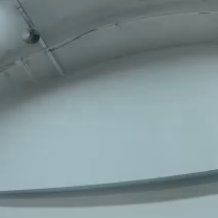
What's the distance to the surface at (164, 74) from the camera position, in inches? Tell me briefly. Looking through the camera, the surface at (164, 74) is about 71.1 in away.
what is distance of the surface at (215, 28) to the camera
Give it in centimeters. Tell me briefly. The surface at (215, 28) lies at roughly 192.7 cm from the camera.
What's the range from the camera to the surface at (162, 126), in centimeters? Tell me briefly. Relative to the camera, the surface at (162, 126) sits at a depth of 136.2 cm.
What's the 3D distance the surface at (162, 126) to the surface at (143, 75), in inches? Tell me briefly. The 3D distance between the surface at (162, 126) and the surface at (143, 75) comes to 29.2 in.
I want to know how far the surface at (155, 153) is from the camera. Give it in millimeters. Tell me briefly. In camera coordinates, the surface at (155, 153) has a depth of 1206 mm.
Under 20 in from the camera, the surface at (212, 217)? no
